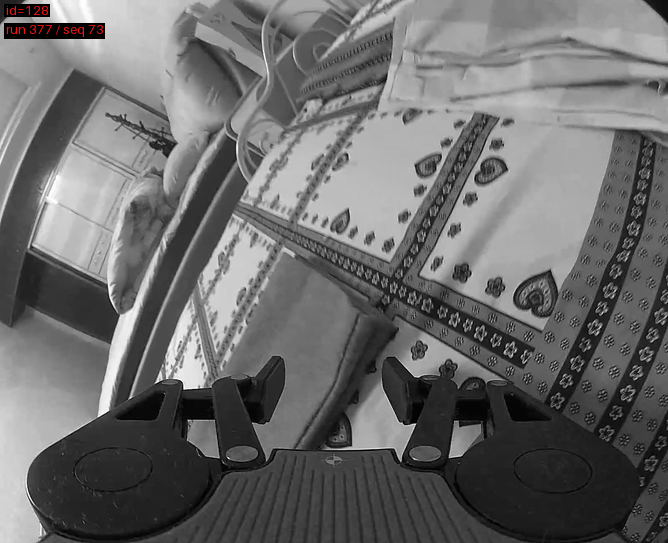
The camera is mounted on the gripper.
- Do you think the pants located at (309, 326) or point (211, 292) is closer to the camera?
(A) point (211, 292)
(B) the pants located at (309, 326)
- B
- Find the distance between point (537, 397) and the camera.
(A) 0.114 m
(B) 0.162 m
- A
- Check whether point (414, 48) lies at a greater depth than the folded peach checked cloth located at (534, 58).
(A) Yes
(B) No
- A
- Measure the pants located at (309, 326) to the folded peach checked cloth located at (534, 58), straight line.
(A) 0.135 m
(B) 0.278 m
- B
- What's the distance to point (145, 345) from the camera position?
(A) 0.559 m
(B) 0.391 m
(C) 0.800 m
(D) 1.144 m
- D
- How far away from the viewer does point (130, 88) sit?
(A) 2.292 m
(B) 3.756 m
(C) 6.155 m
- A
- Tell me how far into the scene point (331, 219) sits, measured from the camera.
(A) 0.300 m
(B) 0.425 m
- A
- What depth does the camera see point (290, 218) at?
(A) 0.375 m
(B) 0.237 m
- A
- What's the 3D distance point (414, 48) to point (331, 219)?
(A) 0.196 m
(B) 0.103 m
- A
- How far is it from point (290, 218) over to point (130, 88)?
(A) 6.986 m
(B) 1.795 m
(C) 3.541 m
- C
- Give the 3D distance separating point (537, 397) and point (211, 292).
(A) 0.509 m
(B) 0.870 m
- A
